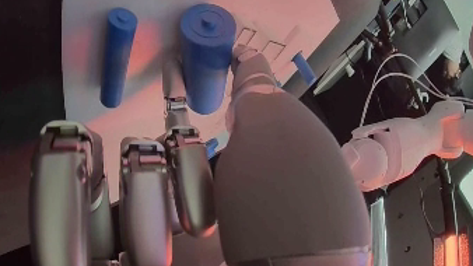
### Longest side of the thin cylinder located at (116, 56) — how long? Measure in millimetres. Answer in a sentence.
The object referred to as the thin cylinder located at (116, 56) is roughly 48mm long.

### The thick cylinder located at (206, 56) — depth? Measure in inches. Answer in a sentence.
The camera is separated from the thick cylinder located at (206, 56) by 4in.

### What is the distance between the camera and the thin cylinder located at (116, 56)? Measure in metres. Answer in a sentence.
In this image, the depth of the thin cylinder located at (116, 56) is roughly 0.08m.

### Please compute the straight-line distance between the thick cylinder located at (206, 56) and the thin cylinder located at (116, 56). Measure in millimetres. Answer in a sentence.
Measured point to point, the thick cylinder located at (206, 56) and the thin cylinder located at (116, 56) are 50mm apart.

